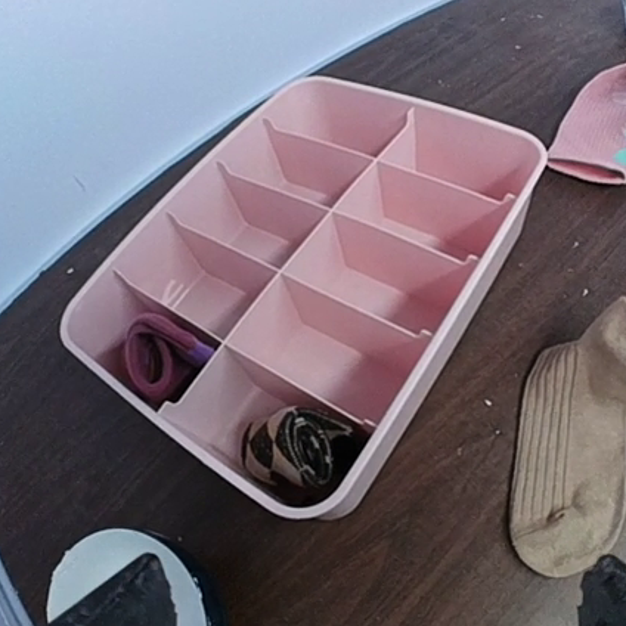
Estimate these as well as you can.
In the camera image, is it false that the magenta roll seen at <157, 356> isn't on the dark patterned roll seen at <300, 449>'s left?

yes

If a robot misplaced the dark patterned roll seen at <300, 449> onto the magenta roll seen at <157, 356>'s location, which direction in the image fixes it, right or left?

right

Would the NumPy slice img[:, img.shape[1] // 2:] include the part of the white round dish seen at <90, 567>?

no

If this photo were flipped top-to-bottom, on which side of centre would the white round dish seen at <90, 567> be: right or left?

left

